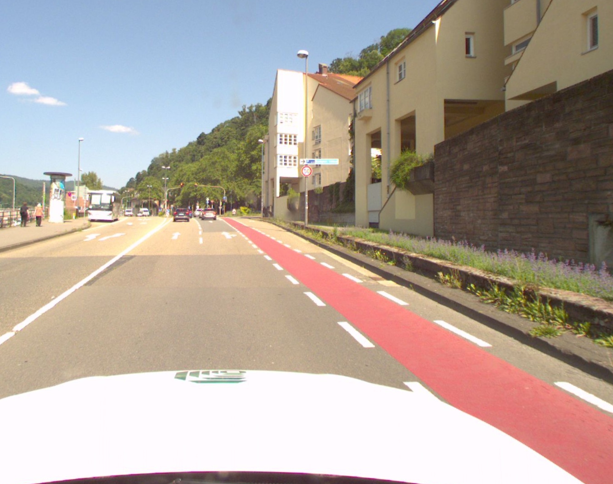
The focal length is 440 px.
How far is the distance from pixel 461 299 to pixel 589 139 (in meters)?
5.64

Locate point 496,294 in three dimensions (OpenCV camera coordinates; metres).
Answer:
(2.44, 0.67, 6.84)

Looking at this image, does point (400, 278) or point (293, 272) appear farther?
point (293, 272)

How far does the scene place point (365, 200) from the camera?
2887cm

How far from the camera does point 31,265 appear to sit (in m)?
10.7

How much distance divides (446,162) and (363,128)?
12.5 meters

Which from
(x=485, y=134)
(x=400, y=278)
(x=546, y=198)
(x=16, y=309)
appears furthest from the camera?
(x=485, y=134)

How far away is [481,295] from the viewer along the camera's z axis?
6996 mm

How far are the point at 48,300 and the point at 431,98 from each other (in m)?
19.0

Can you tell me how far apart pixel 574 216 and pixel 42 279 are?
11.5 metres

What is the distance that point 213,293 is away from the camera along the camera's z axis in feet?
25.4

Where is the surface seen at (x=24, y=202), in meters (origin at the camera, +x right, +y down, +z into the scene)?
(-18.54, -2.40, 25.65)

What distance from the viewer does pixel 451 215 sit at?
16.8 metres

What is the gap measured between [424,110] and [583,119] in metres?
11.9

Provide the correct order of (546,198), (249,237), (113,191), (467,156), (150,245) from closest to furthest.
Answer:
(546,198)
(467,156)
(150,245)
(249,237)
(113,191)

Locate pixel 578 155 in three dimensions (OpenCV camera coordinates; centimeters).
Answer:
(548, -186, 1072)

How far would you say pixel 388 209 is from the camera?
23625 mm

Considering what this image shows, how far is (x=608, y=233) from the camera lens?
34.0 ft

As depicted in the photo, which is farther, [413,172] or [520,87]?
[413,172]

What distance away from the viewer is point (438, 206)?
1804cm

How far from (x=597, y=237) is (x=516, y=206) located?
97.4 inches

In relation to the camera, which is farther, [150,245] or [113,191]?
[113,191]

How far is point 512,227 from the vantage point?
13.0 m
